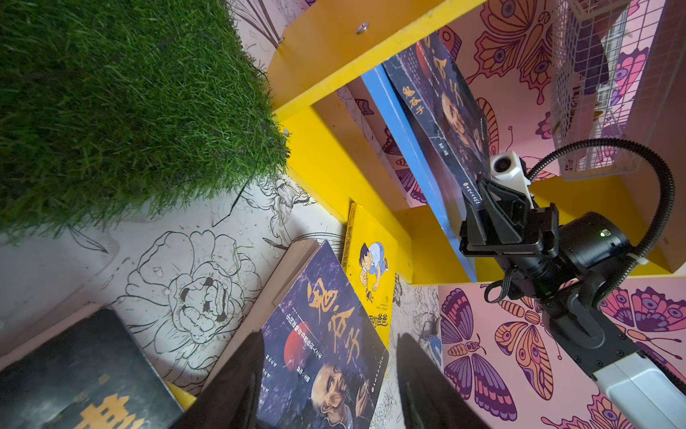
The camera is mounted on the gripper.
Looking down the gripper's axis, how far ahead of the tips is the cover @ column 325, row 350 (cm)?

About 9.8 cm

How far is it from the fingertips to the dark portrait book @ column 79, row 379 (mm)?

About 106 mm

